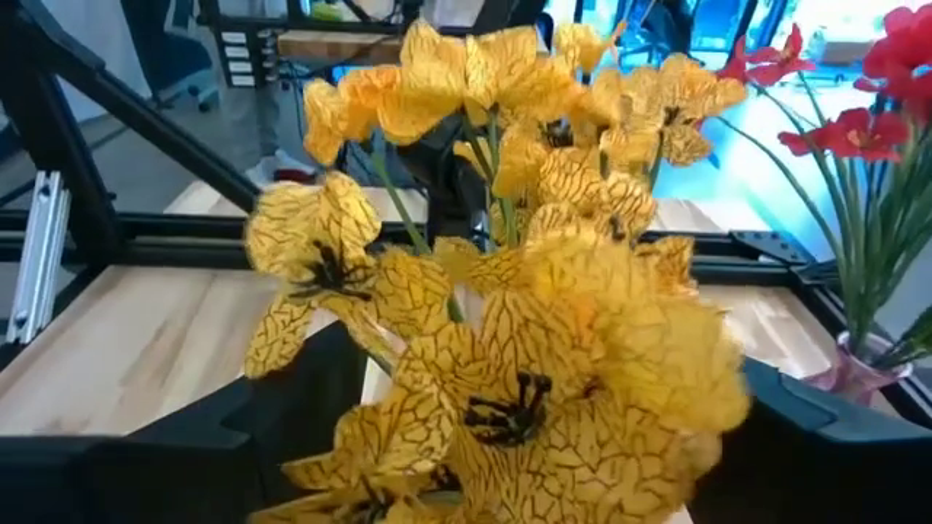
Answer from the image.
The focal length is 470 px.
If this photo were printed on clear film and viewed from the front, would the yellow flower near (312, 227) be on the left or right of the pink vase near (849, 379)? Left.
Which way would a fan aimed from the yellow flower near (312, 227) at the pink vase near (849, 379) push the air, right or left as seen by the camera? Right.
If two balls were rolled at equal speed straight from the camera, one to the yellow flower near (312, 227) and one to the pink vase near (849, 379), which object would be hit later, the pink vase near (849, 379) or the yellow flower near (312, 227)? The pink vase.
Tearing strips off a print of this image starting at its top, which of the yellow flower near (312, 227) or the pink vase near (849, 379) is torn away first? The yellow flower.
In OpenGL-style texture coordinates with v = 0 at the bottom of the image, which has the greater v, the pink vase near (849, 379) or the yellow flower near (312, 227)? The yellow flower.
